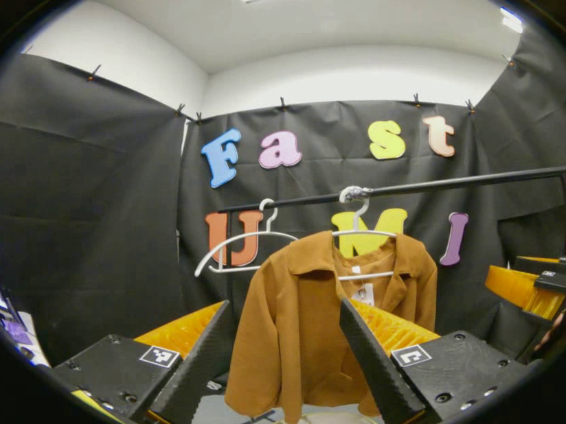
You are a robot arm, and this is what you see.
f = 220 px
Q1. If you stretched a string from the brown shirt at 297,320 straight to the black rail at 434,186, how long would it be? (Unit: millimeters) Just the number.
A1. 338

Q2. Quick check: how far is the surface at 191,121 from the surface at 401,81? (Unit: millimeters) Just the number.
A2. 1668

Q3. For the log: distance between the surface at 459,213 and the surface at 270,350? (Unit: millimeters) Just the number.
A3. 920

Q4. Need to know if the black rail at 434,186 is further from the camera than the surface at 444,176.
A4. nope

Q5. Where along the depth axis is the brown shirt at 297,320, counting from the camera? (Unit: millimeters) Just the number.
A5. 333

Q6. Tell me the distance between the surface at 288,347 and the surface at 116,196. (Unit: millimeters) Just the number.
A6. 971

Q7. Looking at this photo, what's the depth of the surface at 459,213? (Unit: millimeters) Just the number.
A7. 721

